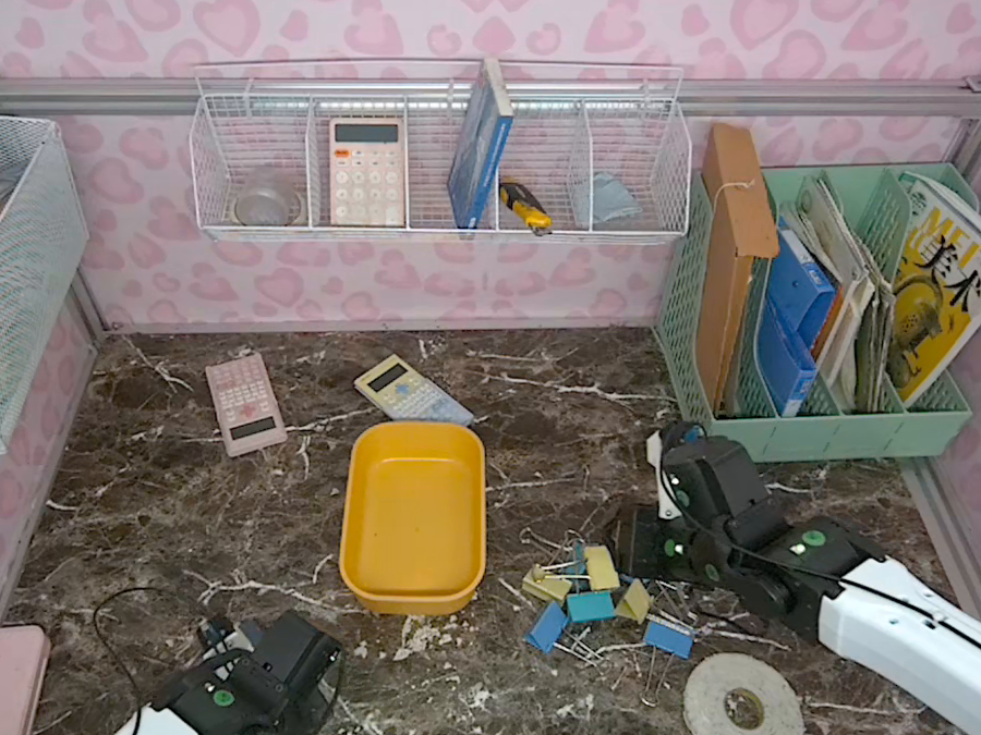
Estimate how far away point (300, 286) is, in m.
1.225
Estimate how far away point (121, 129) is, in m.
1.029
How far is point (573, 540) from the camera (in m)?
0.991
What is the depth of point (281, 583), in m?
0.967
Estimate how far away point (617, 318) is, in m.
1.268
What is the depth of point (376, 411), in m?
1.135
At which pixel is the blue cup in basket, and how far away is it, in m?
(602, 199), 1.034 m
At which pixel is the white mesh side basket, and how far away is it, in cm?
(23, 179), 83.7 cm
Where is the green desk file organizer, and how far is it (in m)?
(808, 314), 0.975 m
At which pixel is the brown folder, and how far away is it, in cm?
(737, 228), 85.5 cm
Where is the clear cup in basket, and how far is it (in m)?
(256, 208), 0.980 m
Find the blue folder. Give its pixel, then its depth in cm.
(798, 298), 98.4 cm
